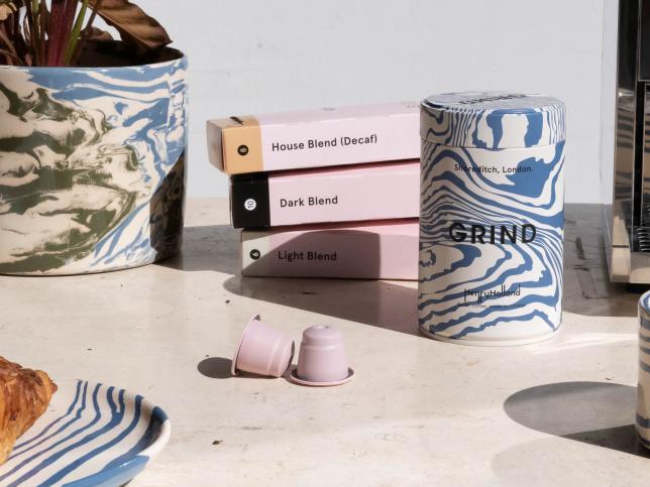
> What width must the gripper clear to close on the blue and white swirl canister? Round it.
8 centimetres
> Can you estimate how wide the pink coffee pod near [321, 358] actually is? Round it.
3 centimetres
> Estimate, in the real 3D scene, the distance from the canister lid near [493, 120] to the blue and white swirl canister near [491, 217]. Round it.
6 centimetres
> What's the span of the blue and white swirl canister along its longest direction? Round it.
15 centimetres
> How long is the canister lid? Round it.
8 centimetres
